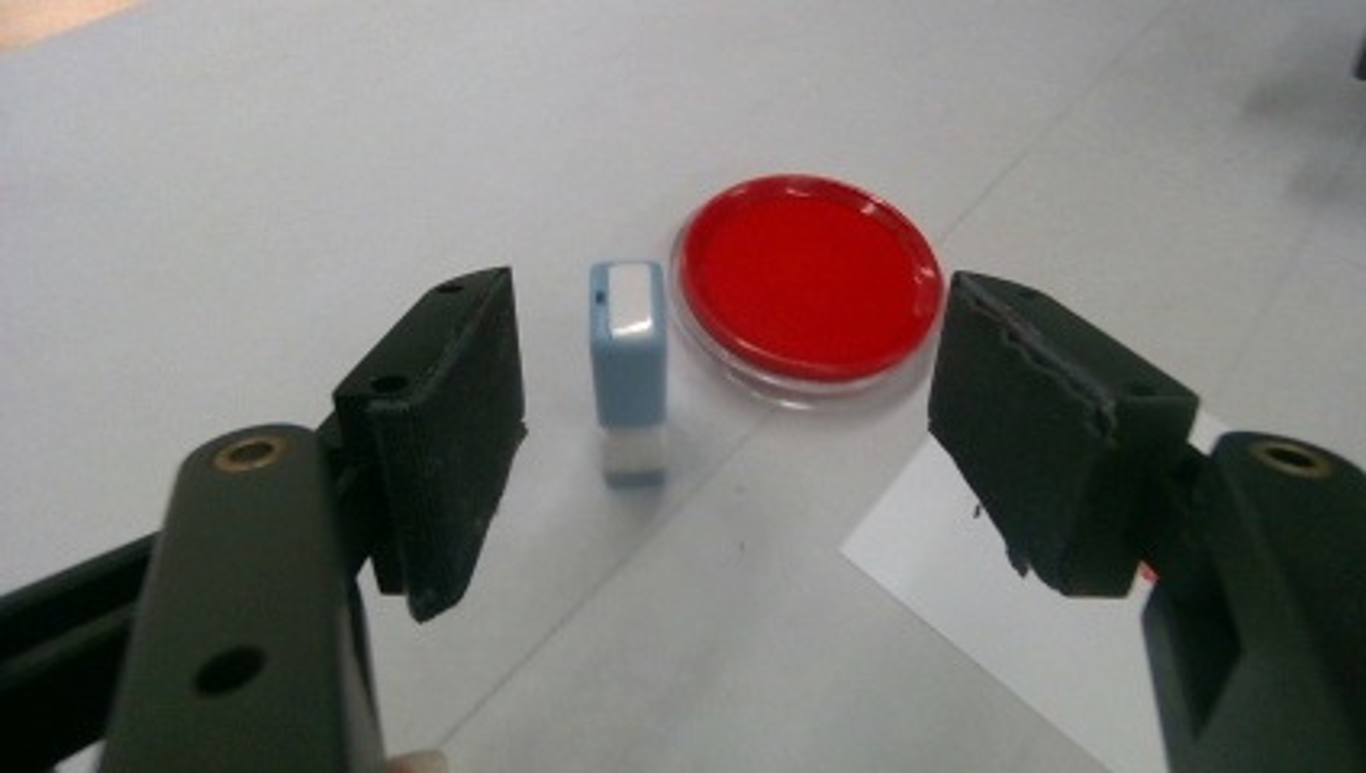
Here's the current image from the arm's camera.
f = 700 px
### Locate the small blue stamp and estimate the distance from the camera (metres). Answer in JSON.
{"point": [626, 368], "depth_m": 0.151}

